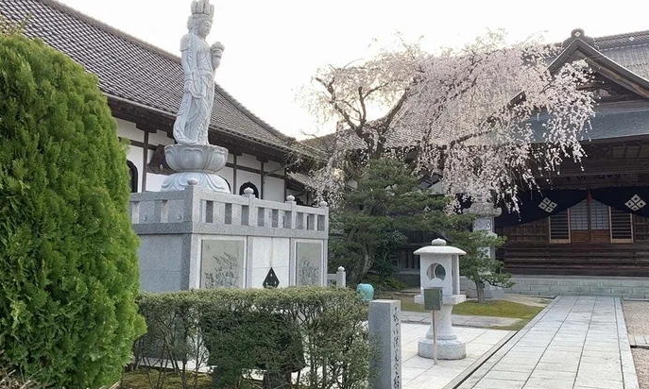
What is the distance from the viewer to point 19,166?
9.63 ft

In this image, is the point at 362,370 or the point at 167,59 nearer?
the point at 362,370

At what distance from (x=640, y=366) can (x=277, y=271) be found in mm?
5344

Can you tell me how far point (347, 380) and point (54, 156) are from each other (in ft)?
9.98

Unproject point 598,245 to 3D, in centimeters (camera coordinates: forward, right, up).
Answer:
(1716, 921, -173)

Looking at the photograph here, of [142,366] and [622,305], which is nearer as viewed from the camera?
[142,366]

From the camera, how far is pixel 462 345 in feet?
24.0

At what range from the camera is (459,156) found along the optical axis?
14815 mm

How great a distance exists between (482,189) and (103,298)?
42.6 feet

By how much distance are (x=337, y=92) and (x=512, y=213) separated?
24.5ft

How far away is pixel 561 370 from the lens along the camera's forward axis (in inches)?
257

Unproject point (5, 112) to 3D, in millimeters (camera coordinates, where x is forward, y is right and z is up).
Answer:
(3012, -1798, 461)

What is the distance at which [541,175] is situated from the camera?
16334 mm

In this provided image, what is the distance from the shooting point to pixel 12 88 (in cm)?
305

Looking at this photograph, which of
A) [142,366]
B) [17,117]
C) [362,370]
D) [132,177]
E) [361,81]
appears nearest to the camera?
[17,117]

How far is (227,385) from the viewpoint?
4828mm

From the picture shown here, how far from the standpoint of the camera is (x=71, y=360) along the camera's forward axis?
309cm

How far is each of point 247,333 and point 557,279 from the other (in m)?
14.6

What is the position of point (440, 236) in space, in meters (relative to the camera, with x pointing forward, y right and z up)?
(16.87, 3.80, -1.37)

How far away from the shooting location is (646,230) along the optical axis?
16648mm

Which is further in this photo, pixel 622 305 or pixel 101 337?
pixel 622 305

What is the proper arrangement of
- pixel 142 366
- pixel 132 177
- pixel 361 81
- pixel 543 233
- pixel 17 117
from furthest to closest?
pixel 543 233
pixel 361 81
pixel 132 177
pixel 142 366
pixel 17 117

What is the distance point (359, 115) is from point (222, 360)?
448 inches
